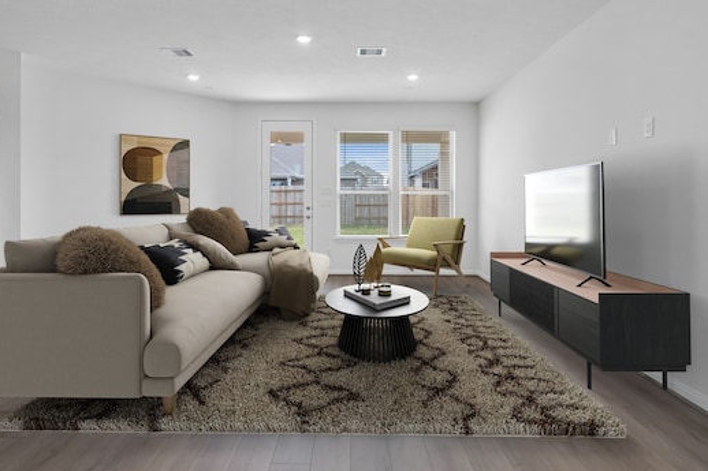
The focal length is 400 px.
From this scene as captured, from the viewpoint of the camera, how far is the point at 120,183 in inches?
194

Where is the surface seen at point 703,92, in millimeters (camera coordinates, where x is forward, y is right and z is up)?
(2038, 1799, 743)

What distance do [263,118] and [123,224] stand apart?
2357 millimetres

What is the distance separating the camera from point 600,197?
2383 millimetres

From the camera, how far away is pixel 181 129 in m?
5.34

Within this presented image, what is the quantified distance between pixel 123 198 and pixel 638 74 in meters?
5.31

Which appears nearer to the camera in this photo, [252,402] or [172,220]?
[252,402]

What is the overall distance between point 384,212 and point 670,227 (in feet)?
12.8

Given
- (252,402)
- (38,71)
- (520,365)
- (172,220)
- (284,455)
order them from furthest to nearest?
(172,220)
(38,71)
(520,365)
(252,402)
(284,455)

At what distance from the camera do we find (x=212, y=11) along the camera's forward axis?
2.92m

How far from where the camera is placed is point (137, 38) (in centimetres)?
345

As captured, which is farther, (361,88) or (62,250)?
(361,88)

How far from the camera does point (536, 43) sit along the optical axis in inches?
138

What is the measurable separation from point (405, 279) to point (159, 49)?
3.88m

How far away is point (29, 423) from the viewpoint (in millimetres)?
1867

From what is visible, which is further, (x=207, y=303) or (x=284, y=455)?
(x=207, y=303)

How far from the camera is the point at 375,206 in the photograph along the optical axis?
5.94 m

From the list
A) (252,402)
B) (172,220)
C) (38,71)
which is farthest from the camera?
(172,220)

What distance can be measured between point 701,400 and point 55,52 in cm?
562

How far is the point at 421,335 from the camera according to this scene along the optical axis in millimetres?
3040

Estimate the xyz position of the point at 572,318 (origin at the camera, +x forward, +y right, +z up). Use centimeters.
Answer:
(237, 127, -48)

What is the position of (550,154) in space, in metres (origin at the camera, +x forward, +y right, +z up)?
(3.66, 1.80, 0.75)

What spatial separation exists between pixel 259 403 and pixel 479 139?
4.85 metres
